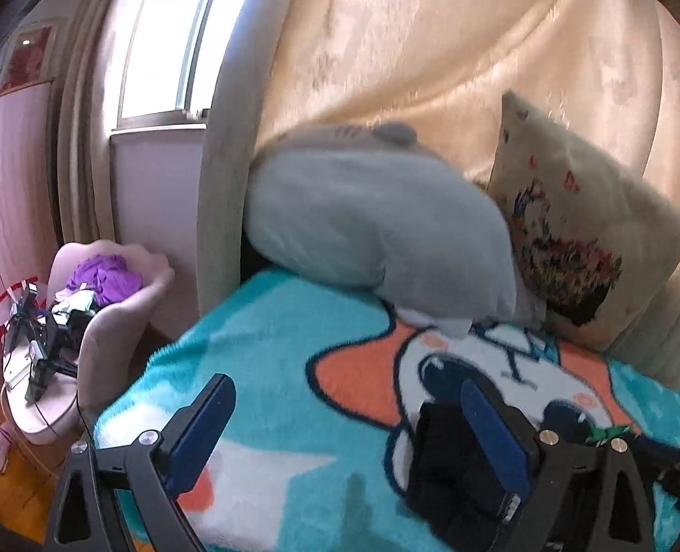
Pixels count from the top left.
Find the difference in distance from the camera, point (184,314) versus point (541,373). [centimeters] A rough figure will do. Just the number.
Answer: 57
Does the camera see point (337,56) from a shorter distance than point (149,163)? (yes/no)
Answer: Yes.
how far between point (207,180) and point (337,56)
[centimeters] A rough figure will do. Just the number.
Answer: 22
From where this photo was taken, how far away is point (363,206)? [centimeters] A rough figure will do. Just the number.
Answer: 31
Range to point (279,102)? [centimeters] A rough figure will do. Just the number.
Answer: 35
